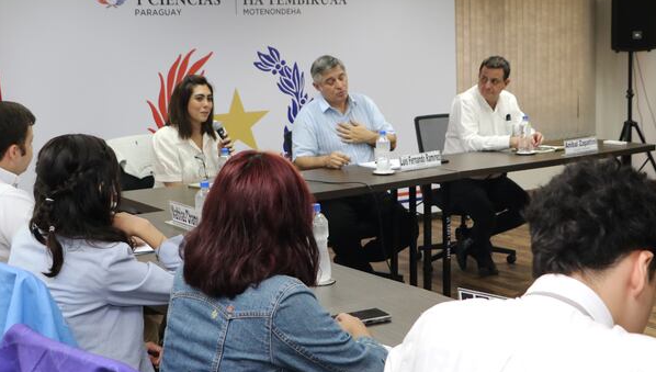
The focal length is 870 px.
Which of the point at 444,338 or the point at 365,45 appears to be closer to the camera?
the point at 444,338

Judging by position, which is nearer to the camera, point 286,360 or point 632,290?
point 632,290

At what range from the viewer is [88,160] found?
2.07 meters

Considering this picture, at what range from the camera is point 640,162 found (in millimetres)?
7999

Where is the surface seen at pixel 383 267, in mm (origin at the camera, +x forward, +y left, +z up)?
(5414, -344, -505)

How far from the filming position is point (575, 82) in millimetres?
7870

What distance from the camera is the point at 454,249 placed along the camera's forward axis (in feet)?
17.8

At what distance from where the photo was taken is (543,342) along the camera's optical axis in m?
1.01

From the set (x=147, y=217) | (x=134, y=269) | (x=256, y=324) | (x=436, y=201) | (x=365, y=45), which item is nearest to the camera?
(x=256, y=324)

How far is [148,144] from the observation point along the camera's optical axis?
4.80 metres

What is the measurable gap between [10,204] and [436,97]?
4590 mm

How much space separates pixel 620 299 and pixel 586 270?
55 millimetres

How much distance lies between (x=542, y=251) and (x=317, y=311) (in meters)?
0.51

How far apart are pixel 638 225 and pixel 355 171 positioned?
321cm

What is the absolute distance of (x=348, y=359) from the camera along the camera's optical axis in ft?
5.12

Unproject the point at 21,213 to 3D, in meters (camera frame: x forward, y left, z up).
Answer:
(2.59, 0.91, -0.08)

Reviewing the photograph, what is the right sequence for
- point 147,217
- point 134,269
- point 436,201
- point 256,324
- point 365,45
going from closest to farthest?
point 256,324
point 134,269
point 147,217
point 436,201
point 365,45

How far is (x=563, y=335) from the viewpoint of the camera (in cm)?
101

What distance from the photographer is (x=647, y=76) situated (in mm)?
7921

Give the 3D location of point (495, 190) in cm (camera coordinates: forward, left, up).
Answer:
(511, -98, -3)

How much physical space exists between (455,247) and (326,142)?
49.9 inches

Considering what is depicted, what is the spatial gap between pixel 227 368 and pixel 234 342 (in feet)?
0.17

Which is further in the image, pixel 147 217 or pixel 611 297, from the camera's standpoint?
pixel 147 217
